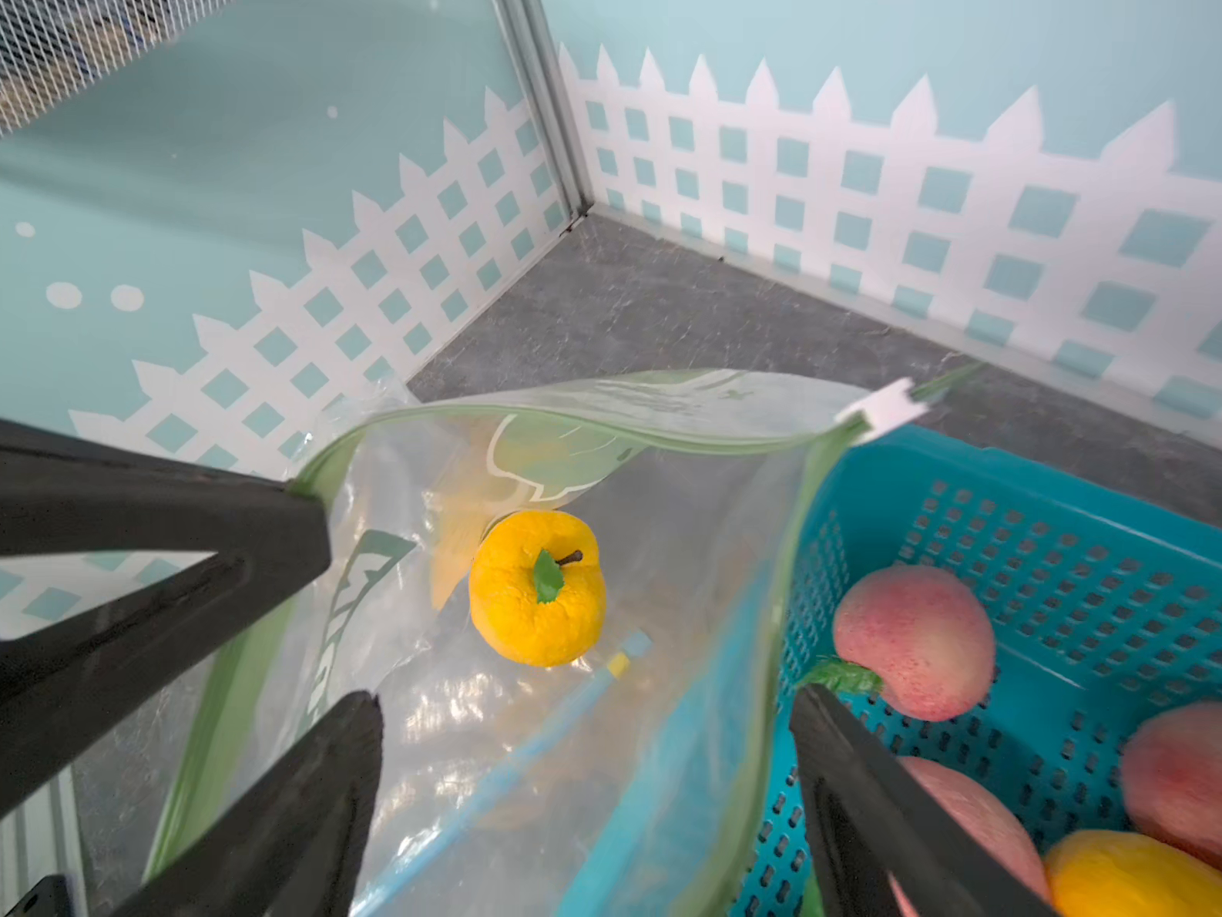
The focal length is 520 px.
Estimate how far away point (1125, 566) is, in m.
0.23
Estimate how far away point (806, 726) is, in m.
0.09
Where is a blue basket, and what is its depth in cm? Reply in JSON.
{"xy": [1146, 613], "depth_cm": 23.4}
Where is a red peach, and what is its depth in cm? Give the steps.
Pixel: (914, 629)
Opposite edges: (882, 679), (968, 589)
Size in pixels = √((968 − 882)² + (679 − 589)²) = 124 px
Actual size ≈ 6.0 cm
Depth = focal length × actual size ÷ size in pixels = 520 × 6.0 ÷ 124 = 25.2 cm
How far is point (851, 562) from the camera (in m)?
0.31
